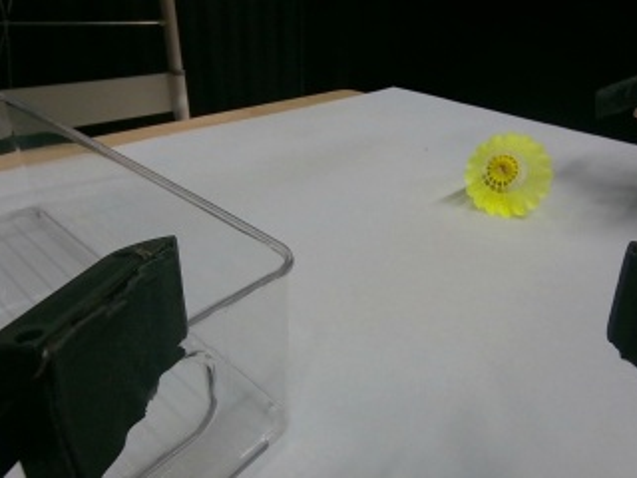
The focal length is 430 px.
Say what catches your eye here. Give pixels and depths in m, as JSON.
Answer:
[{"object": "shuttlecock", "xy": [508, 176], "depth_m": 0.327}, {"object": "bin", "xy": [263, 247], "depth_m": 0.141}]

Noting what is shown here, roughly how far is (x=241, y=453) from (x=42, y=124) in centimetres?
20.8

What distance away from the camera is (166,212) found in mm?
182

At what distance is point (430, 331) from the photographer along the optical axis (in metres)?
0.218

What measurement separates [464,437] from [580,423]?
5.2 centimetres

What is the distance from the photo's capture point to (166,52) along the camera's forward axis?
171.7cm

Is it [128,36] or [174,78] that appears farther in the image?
[174,78]

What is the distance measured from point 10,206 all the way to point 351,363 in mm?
259

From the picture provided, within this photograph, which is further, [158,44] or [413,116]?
[158,44]

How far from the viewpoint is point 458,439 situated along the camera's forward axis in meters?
0.166

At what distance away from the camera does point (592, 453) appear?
0.161 m

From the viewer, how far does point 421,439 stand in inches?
6.55

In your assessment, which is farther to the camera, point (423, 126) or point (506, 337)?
point (423, 126)

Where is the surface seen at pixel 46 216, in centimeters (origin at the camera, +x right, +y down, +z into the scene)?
(-17.9, -1.5, 30.1)

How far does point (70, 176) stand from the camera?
24.6cm

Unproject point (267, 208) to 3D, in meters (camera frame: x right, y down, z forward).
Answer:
(-0.037, -0.023, 0.324)

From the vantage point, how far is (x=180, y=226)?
0.177m

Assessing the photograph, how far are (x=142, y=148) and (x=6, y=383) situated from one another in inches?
15.23
